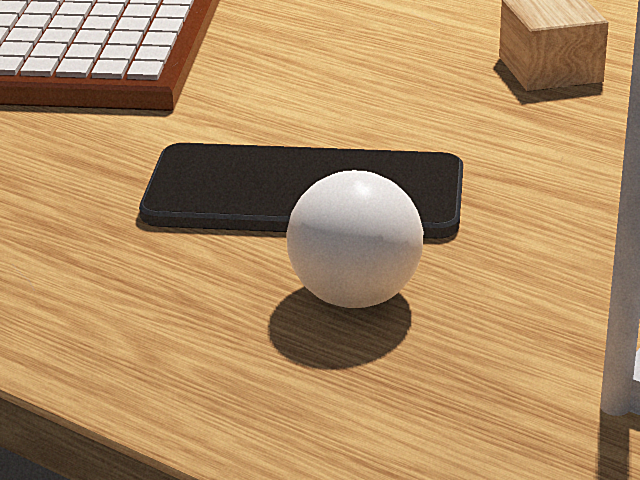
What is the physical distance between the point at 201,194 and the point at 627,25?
12.21 inches

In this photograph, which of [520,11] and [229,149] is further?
[520,11]

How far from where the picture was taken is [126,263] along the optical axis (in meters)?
0.695

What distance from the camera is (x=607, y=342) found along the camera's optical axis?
584 millimetres

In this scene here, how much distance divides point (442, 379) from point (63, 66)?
1.042 feet

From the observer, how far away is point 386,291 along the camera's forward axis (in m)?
0.640

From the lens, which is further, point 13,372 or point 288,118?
point 288,118

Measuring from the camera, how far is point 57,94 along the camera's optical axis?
0.823 meters

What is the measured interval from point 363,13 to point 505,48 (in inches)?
4.21

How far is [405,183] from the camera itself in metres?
0.736

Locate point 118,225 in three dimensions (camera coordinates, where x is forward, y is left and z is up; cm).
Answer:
(72.3, 9.2, 0.7)

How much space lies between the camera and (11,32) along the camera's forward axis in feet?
2.859

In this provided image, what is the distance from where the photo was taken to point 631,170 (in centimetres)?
54.3

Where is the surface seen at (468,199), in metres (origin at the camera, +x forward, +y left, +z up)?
(0.738, -0.069, 0.019)

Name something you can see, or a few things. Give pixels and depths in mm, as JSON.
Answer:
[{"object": "phone", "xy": [281, 179], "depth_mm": 741}, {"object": "block", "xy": [553, 42], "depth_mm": 824}]

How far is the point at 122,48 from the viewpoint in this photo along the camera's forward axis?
33.49 inches

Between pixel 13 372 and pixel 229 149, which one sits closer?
pixel 13 372

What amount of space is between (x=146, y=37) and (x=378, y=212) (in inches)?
11.02
